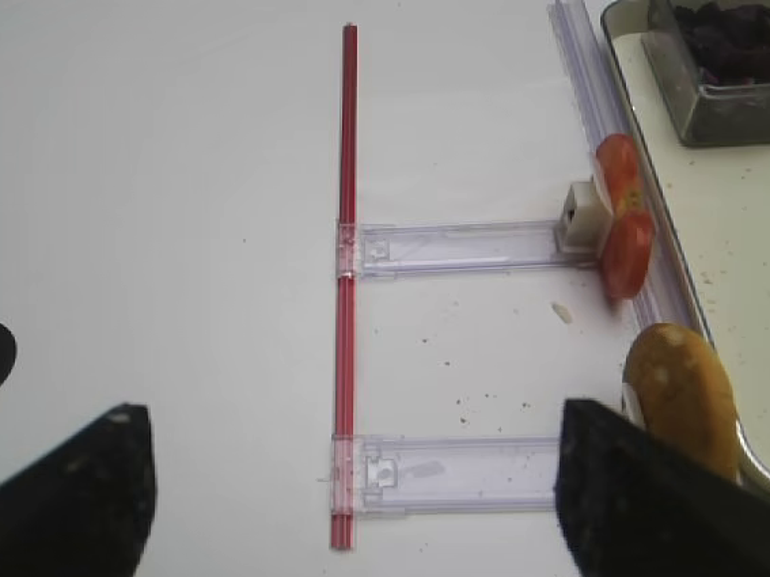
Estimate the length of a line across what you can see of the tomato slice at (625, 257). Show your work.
Physical size ≈ 4.7 cm
Opposite edges: (616, 300), (636, 211)
Size in pixels = √((636 - 616)² + (300 - 211)²) = 91 px
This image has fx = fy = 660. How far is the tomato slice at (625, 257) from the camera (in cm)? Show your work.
Distance = focal length · physical size / size in pixels = 660 · 4.7 / 91 = 34.1 cm
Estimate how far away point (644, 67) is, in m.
0.474
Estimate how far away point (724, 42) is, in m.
0.429
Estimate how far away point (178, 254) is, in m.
0.420
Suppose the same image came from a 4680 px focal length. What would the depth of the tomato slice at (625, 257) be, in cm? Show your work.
Distance = focal length · physical size / size in pixels = 4680 · 4.7 / 91 = 241.7 cm
